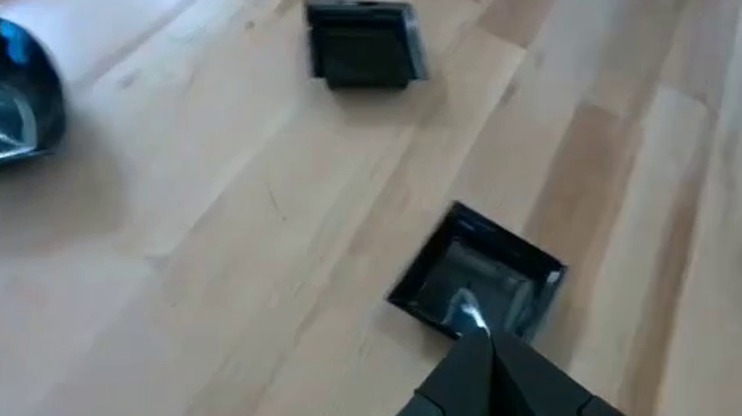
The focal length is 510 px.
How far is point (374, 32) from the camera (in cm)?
29.6
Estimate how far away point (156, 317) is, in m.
0.205
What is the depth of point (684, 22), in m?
0.377
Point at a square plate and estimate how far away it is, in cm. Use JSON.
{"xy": [478, 276], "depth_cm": 23.7}
